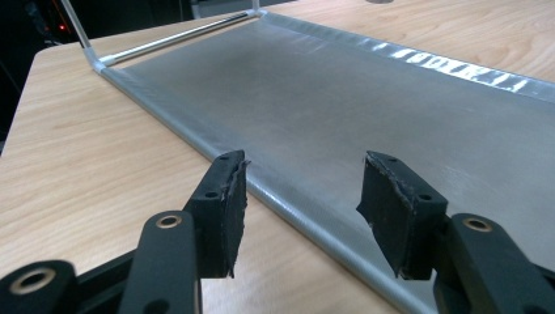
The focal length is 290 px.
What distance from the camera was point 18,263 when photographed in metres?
0.16

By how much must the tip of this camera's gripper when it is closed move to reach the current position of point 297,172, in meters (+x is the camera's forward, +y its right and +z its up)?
(0.091, 0.004, -0.003)

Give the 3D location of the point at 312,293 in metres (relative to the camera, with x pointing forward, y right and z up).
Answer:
(0.142, 0.017, -0.068)

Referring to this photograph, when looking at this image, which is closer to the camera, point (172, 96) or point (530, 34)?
point (172, 96)

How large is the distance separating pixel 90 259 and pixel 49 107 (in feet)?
0.68

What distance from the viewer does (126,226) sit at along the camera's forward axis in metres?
0.18

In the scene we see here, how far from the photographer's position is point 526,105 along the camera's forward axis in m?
0.25

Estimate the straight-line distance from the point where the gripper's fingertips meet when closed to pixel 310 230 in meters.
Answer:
0.06

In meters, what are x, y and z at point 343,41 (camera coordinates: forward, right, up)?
(0.375, 0.087, 0.154)

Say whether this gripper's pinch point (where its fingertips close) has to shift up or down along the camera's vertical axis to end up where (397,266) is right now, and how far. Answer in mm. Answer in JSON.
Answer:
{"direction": "down", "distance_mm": 23}

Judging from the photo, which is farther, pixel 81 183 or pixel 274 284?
pixel 81 183

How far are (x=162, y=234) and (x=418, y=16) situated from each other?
0.51 metres

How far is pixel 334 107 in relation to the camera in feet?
0.86

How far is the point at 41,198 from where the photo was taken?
0.643 feet

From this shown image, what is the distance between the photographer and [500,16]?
426 millimetres

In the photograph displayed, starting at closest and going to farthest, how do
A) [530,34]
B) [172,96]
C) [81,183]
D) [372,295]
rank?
[372,295]
[81,183]
[172,96]
[530,34]

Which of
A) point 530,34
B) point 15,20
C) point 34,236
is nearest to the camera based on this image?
point 34,236

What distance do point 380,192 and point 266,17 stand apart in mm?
446

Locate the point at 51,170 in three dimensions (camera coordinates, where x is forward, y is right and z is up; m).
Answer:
(0.216, -0.174, -0.010)

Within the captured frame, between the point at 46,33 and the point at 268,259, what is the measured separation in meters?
1.82

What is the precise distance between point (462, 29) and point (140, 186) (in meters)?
0.45

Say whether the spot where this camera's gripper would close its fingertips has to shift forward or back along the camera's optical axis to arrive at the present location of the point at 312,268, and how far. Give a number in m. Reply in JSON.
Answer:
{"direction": "forward", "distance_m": 0.038}

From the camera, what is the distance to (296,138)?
0.23 meters

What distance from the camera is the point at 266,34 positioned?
413 mm

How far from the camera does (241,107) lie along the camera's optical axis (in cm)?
26.9

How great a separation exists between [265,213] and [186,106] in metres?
0.15

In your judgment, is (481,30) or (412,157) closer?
(412,157)
